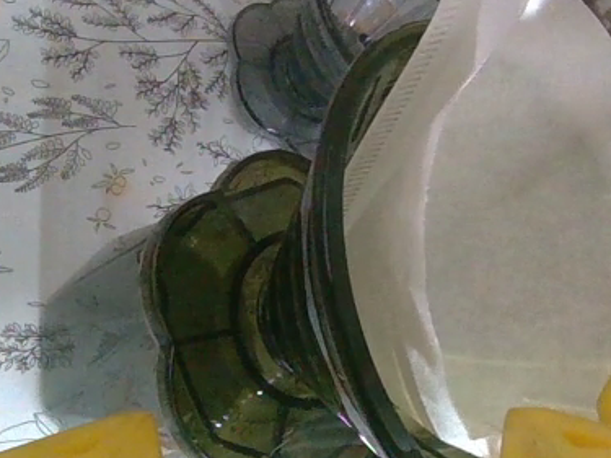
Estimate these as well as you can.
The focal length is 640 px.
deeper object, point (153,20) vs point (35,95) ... Point (153,20)
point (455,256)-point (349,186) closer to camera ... Point (349,186)
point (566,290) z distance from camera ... 15.7 centimetres
